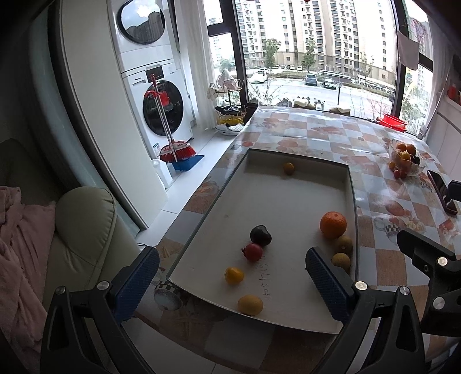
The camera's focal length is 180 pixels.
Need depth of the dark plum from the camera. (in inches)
8.3 inches.
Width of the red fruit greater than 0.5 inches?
Yes.
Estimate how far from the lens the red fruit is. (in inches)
7.9 inches.
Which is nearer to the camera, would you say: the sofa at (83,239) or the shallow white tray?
The shallow white tray.
